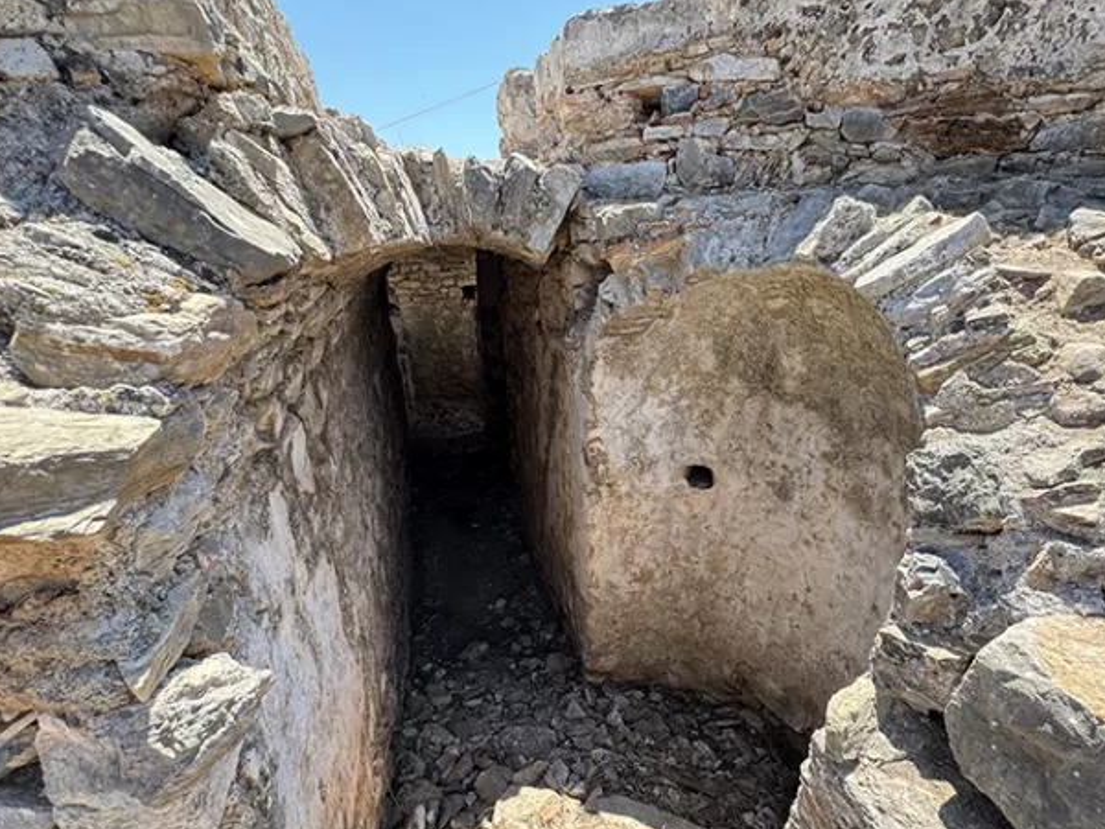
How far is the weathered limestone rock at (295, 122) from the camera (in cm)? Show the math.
Edges: (268, 122), (317, 122)
Actual size ≈ 16.6 cm
Apparent size = 317 − 268 = 49 px
Focal length ≈ 630 px
Depth = focal length × actual size ÷ apparent size = 630 × 16.6 ÷ 49 = 213.4 cm
